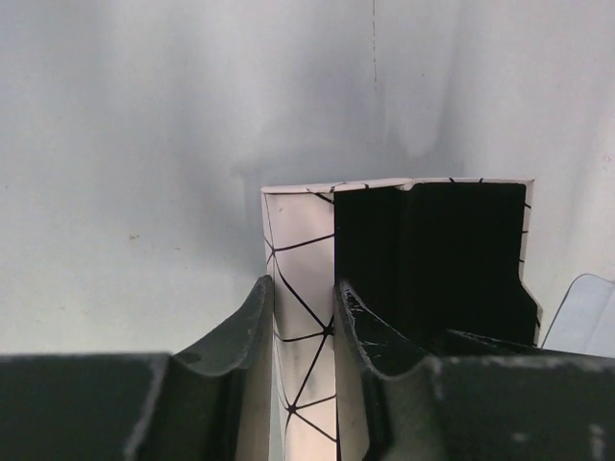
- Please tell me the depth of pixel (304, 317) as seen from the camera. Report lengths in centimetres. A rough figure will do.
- Approximately 14 centimetres.
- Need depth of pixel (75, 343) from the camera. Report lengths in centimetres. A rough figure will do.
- Pixel (75, 343) sits about 14 centimetres away.
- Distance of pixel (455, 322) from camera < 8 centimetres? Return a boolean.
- False
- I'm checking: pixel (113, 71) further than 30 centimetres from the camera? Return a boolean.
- False
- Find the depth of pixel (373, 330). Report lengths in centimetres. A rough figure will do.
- 9 centimetres or so.
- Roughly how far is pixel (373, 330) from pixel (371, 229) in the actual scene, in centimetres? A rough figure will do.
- It comes to 6 centimetres.
